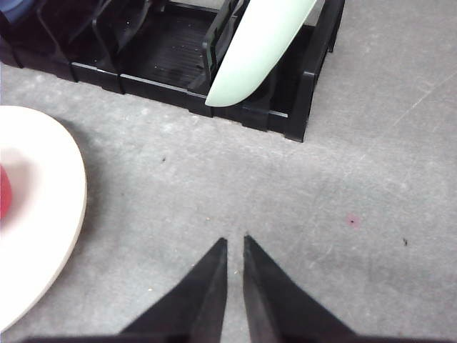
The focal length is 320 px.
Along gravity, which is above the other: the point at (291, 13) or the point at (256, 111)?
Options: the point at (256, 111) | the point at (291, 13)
the point at (291, 13)
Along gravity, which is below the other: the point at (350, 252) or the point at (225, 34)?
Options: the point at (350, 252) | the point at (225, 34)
the point at (350, 252)
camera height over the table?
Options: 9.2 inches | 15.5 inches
9.2 inches
